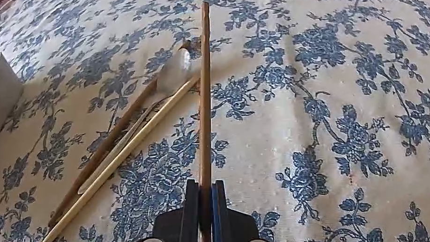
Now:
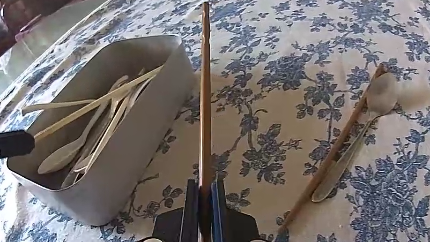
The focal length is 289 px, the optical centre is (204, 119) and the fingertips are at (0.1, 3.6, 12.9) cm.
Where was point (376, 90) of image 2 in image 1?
[167, 70]
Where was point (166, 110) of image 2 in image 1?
out of view
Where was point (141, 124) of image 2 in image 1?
out of view
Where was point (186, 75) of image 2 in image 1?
[6, 89]
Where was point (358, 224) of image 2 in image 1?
[118, 215]
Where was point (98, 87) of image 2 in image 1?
out of view
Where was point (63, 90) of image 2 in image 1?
out of view
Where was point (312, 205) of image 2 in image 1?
[79, 197]
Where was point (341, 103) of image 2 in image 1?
[132, 90]
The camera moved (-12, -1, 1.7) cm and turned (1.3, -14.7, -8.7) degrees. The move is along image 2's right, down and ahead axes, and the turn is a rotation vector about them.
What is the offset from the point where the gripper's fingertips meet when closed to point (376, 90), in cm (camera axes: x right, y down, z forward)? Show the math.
Same point in image 1: (167, 70)
Lens distortion: too large to triangulate
Estimated depth: about 23.0 cm
Right of the camera: about 15.7 cm
Down from the camera: about -2.6 cm
Offset = (right, down, depth) - fingertips = (15.7, -2.6, 23.0) - (0.1, 3.6, 12.9) = (15.6, -6.2, 10.1) cm
Would the fingertips close on that exact spot? no
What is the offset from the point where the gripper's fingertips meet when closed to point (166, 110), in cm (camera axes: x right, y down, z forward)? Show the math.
Same point in image 1: out of view, so can't triangulate
Estimated depth: about 27.3 cm
Right of the camera = (x - centre x) * depth / focal length = (166 - 204) * 27.3 / 289 = -3.6 cm
Down from the camera = (y - centre y) * depth / focal length = (110 - 119) * 27.3 / 289 = -0.9 cm
Offset = (right, down, depth) - fingertips = (-3.6, -0.9, 27.3) - (0.1, 3.6, 12.9) = (-3.7, -4.5, 14.4) cm
Would the fingertips close on that exact spot? no
